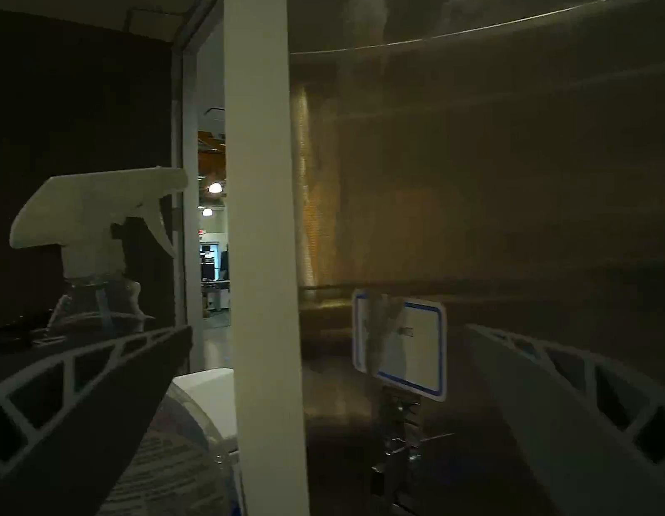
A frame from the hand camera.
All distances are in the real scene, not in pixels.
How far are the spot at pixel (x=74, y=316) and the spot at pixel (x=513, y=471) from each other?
The real-world distance between the spot at pixel (x=74, y=316) and the spot at pixel (x=513, y=471) is approximately 0.243 m.
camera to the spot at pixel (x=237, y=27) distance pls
Seen from the camera, the spot at pixel (x=237, y=27) lies at a depth of 0.588 m.
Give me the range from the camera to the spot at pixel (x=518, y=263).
The picture puts the spot at pixel (x=518, y=263) at a depth of 0.196 m.
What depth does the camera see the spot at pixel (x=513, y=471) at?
From the lens, the spot at pixel (x=513, y=471) is about 0.202 m away.
